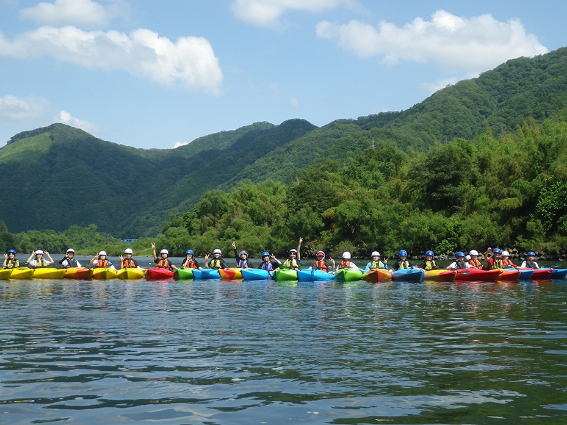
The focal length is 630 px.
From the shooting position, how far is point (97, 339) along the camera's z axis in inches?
455

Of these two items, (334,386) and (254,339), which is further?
(254,339)

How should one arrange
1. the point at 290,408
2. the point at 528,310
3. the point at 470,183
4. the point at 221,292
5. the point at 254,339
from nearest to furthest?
the point at 290,408
the point at 254,339
the point at 528,310
the point at 221,292
the point at 470,183

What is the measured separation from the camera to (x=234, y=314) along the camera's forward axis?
1548 centimetres

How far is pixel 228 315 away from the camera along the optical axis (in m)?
15.3

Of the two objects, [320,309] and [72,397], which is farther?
[320,309]

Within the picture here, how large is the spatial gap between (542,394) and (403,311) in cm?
878

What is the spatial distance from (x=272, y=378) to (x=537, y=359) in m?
4.13

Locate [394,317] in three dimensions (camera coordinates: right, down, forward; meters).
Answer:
(2.62, 2.47, 14.90)

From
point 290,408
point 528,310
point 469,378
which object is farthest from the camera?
point 528,310

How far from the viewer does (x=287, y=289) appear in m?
23.6

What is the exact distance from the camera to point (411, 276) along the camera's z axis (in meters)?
26.2

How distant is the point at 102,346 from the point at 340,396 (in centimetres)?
507

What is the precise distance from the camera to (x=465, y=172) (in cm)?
6387

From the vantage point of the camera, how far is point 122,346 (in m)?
10.8

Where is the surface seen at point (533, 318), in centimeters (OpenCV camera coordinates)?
(569, 241, 1435)

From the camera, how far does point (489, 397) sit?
7308mm

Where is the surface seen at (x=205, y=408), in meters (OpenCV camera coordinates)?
(-0.85, 2.14, 6.91)

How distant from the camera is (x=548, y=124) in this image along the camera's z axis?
63.8m

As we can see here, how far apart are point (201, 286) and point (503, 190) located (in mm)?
41172

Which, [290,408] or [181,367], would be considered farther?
[181,367]

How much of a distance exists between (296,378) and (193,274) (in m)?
19.7

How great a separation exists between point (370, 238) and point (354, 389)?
64645mm
